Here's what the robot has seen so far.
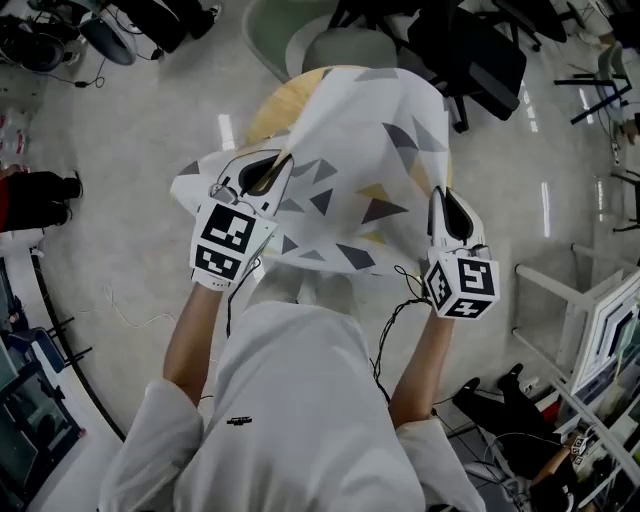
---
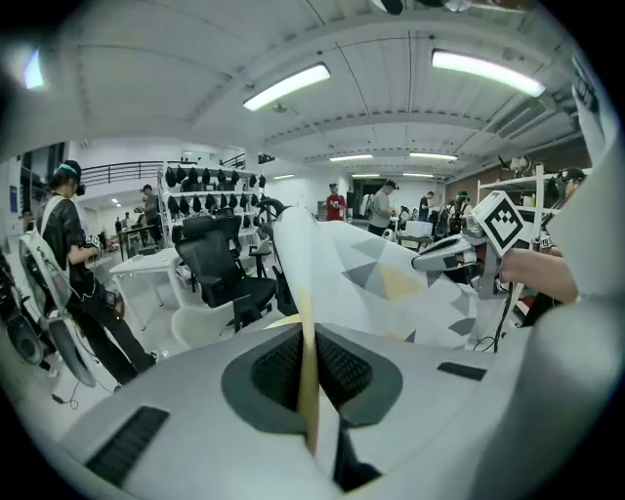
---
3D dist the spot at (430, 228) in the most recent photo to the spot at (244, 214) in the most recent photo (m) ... 3.50
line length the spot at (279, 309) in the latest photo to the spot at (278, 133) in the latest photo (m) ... 3.77
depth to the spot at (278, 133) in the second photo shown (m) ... 2.93
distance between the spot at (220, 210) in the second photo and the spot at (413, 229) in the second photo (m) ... 3.15
